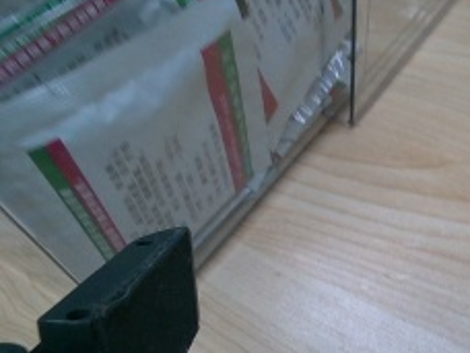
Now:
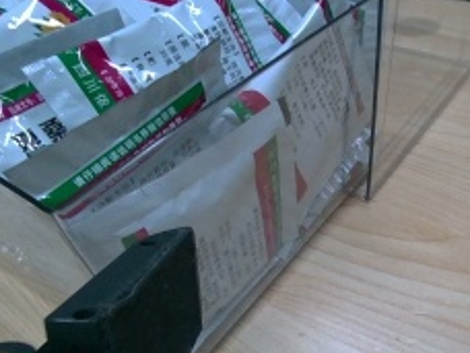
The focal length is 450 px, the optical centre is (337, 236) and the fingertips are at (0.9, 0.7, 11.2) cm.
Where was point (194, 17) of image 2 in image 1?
out of view
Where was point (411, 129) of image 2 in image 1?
[399, 47]
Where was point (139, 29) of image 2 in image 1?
out of view
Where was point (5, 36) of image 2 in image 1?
out of view
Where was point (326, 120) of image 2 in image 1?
[295, 21]
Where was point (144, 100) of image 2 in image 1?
out of view
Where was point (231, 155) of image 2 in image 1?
[172, 51]
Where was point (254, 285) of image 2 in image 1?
[221, 221]
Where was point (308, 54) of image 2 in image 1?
out of view
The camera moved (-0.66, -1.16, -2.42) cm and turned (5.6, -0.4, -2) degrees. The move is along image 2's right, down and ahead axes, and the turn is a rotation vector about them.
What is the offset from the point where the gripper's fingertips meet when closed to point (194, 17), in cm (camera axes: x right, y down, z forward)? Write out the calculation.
Match in image 1: out of view, so can't triangulate
Depth by eye: about 15.6 cm
Right of the camera = (x - centre x) * depth / focal length = (194 - 337) * 15.6 / 450 = -5.0 cm
Down from the camera = (y - centre y) * depth / focal length = (17 - 236) * 15.6 / 450 = -7.6 cm
From the fingertips = (right, down, depth) - fingertips = (-5.0, -7.6, 15.6) - (0.9, 0.7, 11.2) = (-5.9, -8.3, 4.4) cm
Between the fingers? no
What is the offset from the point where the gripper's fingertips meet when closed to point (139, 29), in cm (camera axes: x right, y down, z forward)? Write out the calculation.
Match in image 1: out of view, so can't triangulate
Depth by eye: about 14.7 cm
Right of the camera = (x - centre x) * depth / focal length = (139 - 337) * 14.7 / 450 = -6.5 cm
Down from the camera = (y - centre y) * depth / focal length = (29 - 236) * 14.7 / 450 = -6.8 cm
From the fingertips = (right, down, depth) - fingertips = (-6.5, -6.8, 14.7) - (0.9, 0.7, 11.2) = (-7.4, -7.5, 3.5) cm
Between the fingers? no
